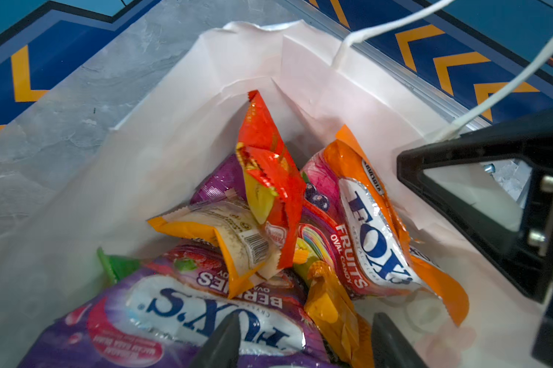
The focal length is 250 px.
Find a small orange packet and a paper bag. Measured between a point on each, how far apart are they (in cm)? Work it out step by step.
Small orange packet: at (275, 185), depth ≈ 14.2 cm
Paper bag: at (171, 141), depth ≈ 15.1 cm
Difference in the image plane ≈ 6.9 cm
Depth difference = 15.1 − 14.2 = 0.9 cm
Straight-line distance = √(difference in the image plane² + depth difference²) = √(6.9² + 0.9²) = 7.0 cm
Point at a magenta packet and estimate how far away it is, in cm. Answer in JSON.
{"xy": [112, 354], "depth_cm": 9.7}
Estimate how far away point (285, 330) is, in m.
0.142
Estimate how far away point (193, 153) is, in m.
0.179
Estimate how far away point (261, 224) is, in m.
0.165
